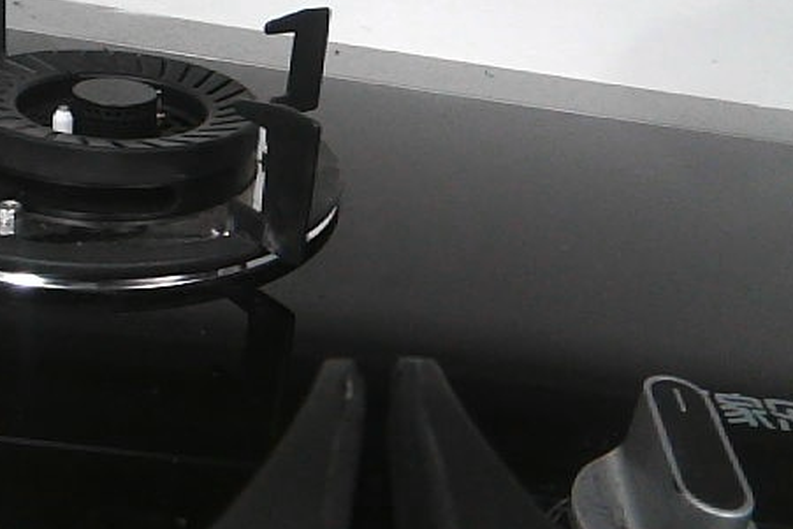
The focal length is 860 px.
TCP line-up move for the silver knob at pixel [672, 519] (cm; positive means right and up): 6, -5
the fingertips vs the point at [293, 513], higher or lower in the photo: higher
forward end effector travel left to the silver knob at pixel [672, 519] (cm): 4
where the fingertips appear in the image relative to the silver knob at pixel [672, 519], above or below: above
